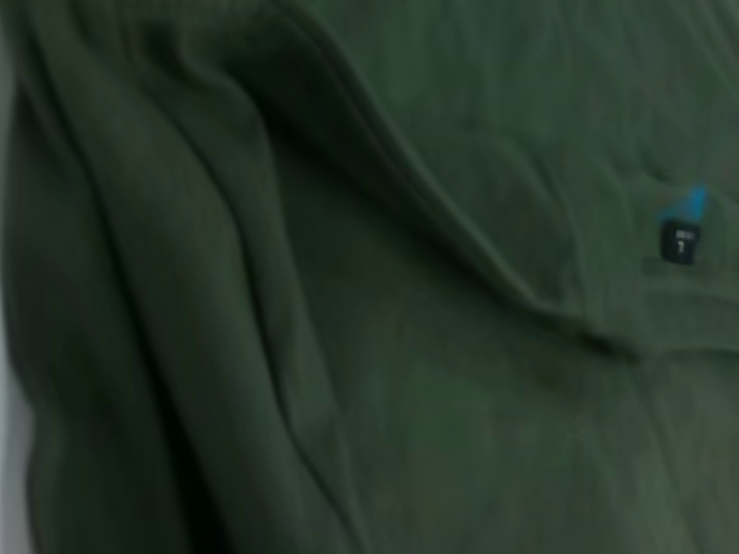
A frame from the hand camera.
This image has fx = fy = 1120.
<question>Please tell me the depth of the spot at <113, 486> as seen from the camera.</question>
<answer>Roughly 7.7 inches from the viewpoint.</answer>
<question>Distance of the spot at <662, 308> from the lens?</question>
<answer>Around 14.3 inches.</answer>
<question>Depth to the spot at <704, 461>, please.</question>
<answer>Close to 13.7 inches.</answer>
